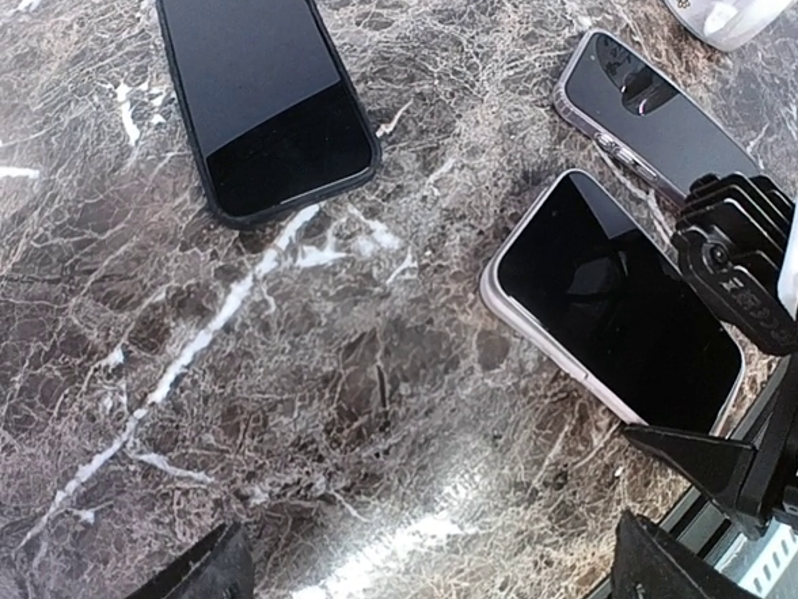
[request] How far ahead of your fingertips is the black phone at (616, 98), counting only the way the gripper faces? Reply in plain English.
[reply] The gripper's remaining advance to be level with the black phone at (616, 98) is 7.3in.
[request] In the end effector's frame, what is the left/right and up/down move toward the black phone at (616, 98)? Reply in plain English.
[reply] The alignment correction needed for the black phone at (616, 98) in the gripper frame is 4.0in right and 3.9in up.
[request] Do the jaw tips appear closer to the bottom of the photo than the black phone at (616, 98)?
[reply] Yes.
